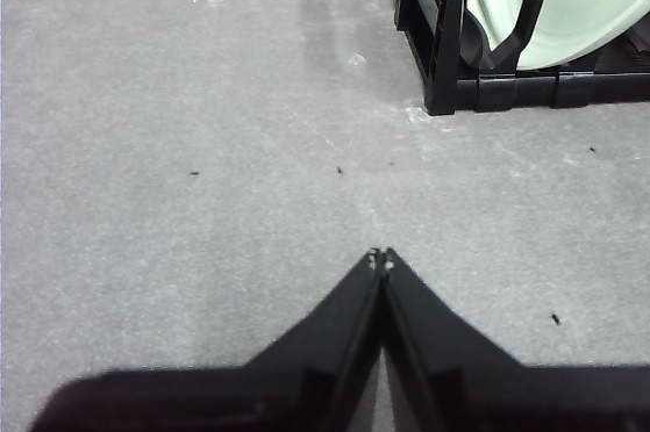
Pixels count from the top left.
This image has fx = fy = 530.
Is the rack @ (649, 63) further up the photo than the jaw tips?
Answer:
yes
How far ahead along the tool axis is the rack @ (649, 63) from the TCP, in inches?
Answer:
approx. 9.8 inches
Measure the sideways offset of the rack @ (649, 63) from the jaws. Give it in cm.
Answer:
18.4 centimeters to the right
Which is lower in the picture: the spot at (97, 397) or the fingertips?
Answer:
the spot at (97, 397)
